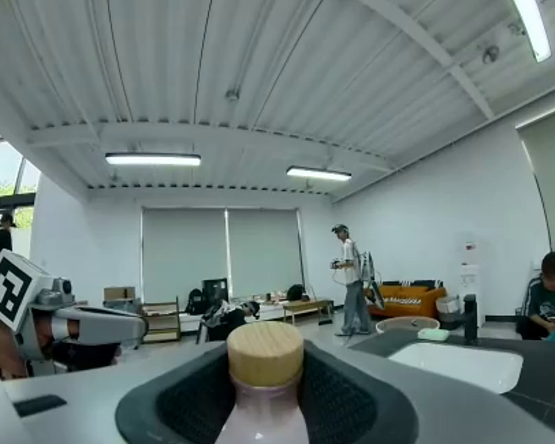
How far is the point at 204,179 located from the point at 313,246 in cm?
294.8

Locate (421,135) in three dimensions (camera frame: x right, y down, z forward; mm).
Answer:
(2312, -1416, 2857)

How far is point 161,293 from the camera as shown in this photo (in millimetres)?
3619

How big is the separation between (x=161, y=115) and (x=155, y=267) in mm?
2921

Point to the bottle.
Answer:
(256, 435)

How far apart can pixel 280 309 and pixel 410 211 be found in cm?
325.9

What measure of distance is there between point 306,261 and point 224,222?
213.1 cm

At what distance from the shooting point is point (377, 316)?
355.5cm

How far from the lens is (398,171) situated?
3.73 metres

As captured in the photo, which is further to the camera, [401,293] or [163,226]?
[163,226]

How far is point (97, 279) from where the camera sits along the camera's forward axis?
3.07 meters

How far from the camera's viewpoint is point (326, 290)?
4820mm

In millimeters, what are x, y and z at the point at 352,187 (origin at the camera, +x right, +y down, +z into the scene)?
(1759, -821, 4737)

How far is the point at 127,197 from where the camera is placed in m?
3.63

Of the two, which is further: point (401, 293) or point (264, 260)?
point (264, 260)

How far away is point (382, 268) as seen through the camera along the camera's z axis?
4086mm

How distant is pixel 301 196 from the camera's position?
16.880 ft

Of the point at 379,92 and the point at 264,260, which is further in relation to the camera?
the point at 264,260
